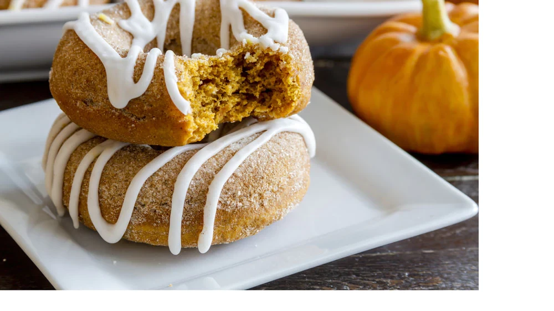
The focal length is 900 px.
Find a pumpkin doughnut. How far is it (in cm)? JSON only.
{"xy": [180, 182], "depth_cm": 27.7}
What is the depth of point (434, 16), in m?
0.359
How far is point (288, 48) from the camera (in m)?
0.284
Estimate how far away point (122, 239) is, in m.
0.291
